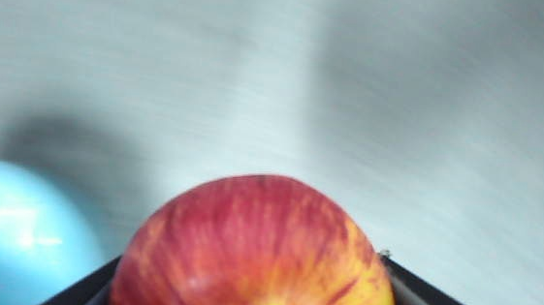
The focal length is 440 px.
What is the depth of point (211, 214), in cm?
9.4
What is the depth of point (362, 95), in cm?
23.1
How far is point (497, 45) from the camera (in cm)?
21.5
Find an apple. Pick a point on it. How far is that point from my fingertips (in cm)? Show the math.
Where the fingertips would meet: pixel (255, 264), depth ~ 13.4 cm
Apple: pixel (249, 279), depth ~ 8.8 cm
Forward = object depth - fingertip depth = 8.8 - 13.4 = -4.6 cm
Right of the fingertips ~ -0.1 cm
Down from the fingertips ~ -0.6 cm
Straight-line distance = sqrt(forward**2 + right**2 + down**2) = sqrt((-4.6)**2 + (-0.1)**2 + (-0.6)**2) = 4.6 cm
